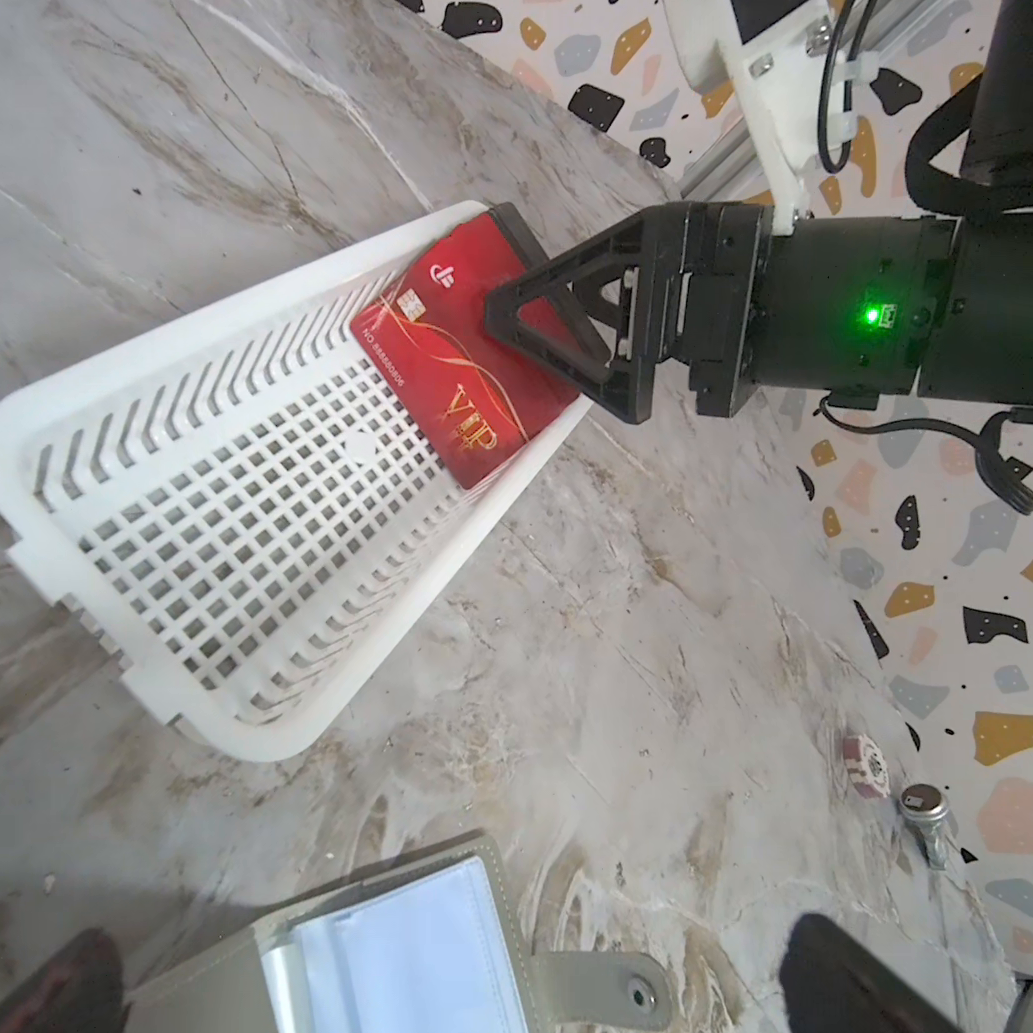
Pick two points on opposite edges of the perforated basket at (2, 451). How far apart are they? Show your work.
Actual size ~ 11.1 cm
Opposite edges: (217, 302), (383, 661)
Size in pixels = sqrt((383 - 217)**2 + (661 - 302)**2) = 396 px
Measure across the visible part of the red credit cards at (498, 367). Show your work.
Actual size ~ 8.5 cm
Opposite edges: (422, 255), (542, 430)
Size in pixels = sqrt((542 - 422)**2 + (430 - 255)**2) = 212 px
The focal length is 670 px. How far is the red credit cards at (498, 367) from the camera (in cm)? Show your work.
Distance = focal length * actual size / size in pixels = 670 * 8.5 / 212 = 26.9 cm
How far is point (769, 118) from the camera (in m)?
0.227
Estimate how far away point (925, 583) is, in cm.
57.6
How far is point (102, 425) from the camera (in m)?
0.185
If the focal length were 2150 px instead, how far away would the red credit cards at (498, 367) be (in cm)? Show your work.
Distance = focal length * actual size / size in pixels = 2150 * 8.5 / 212 = 86.2 cm
